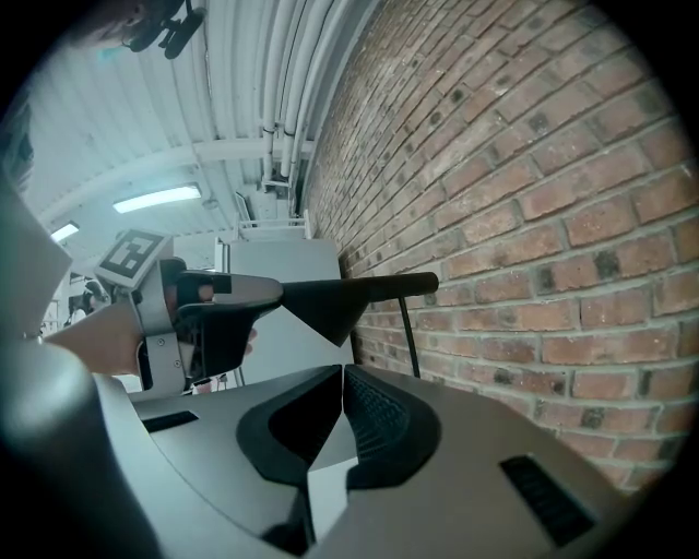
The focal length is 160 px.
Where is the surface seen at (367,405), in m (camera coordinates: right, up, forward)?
(0.011, -0.068, 0.079)

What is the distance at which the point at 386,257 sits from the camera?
54.4cm

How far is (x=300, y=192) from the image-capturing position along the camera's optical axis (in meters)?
2.008

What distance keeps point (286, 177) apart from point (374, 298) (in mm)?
1794

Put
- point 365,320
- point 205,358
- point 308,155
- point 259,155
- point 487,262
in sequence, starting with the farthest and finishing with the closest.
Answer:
point 308,155 > point 259,155 > point 365,320 > point 487,262 > point 205,358

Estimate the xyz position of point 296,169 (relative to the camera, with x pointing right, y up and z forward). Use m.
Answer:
(-0.508, 1.138, 1.419)

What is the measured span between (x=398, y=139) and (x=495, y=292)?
49.2 cm

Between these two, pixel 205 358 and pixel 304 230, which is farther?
pixel 304 230

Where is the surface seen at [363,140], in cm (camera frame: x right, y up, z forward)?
(6.6, 59.8, 55.9)

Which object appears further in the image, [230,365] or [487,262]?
[487,262]

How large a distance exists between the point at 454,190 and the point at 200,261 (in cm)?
473.3

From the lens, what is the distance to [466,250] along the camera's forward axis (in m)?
0.287

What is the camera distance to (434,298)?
0.380 metres

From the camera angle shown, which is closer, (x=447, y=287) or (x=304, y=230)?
(x=447, y=287)

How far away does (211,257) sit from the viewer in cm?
316.8

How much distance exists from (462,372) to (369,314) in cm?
42.0

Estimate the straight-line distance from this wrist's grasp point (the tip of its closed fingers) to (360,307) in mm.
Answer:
143

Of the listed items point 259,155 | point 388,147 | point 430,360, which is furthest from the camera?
point 259,155

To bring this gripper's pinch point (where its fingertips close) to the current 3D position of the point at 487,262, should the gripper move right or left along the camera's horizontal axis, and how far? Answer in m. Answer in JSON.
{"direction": "right", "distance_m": 0.267}

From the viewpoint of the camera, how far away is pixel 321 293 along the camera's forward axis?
0.696ft

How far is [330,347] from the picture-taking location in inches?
26.88

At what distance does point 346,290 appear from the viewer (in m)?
0.235

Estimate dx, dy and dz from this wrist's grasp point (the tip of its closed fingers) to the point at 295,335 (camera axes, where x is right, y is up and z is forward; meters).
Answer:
(-0.205, -0.160, 0.533)

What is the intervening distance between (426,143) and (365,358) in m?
0.849

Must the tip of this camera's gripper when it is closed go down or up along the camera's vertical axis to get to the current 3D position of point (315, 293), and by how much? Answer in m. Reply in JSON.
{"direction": "up", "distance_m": 0.041}

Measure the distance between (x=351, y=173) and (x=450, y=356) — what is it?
32.20 inches

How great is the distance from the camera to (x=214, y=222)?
2.288 metres
